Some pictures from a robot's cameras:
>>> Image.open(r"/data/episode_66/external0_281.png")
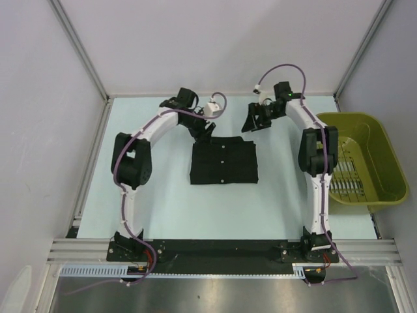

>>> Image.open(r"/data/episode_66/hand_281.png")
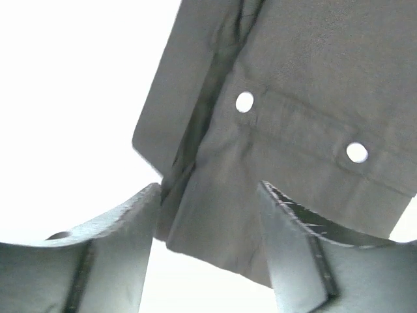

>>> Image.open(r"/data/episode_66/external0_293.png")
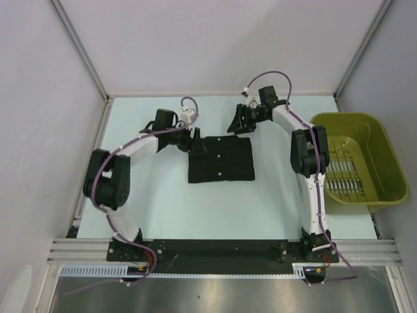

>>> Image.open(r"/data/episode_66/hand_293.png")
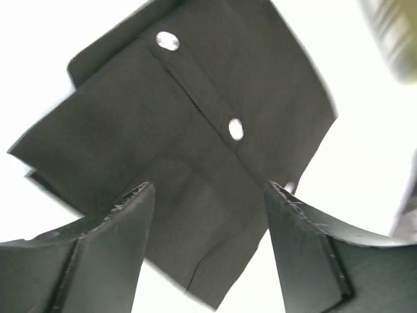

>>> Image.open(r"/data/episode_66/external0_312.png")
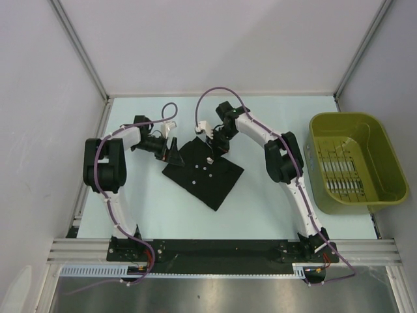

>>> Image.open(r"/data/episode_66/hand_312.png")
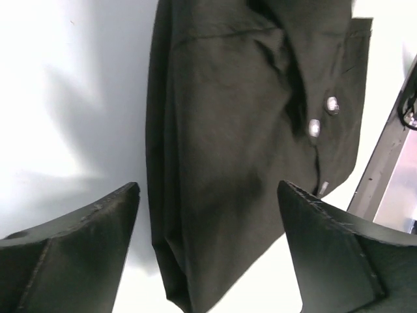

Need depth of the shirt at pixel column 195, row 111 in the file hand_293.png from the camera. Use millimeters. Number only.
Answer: 219
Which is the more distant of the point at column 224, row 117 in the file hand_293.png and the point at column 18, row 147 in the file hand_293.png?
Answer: point at column 224, row 117 in the file hand_293.png
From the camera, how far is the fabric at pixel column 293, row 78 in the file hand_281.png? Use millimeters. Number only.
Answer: 202
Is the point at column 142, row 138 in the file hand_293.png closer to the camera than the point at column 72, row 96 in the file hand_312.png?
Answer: No
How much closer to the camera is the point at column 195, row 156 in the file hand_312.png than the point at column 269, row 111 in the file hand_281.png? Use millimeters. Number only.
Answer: 73
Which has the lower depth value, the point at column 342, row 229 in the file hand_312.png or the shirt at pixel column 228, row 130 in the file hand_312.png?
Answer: point at column 342, row 229 in the file hand_312.png
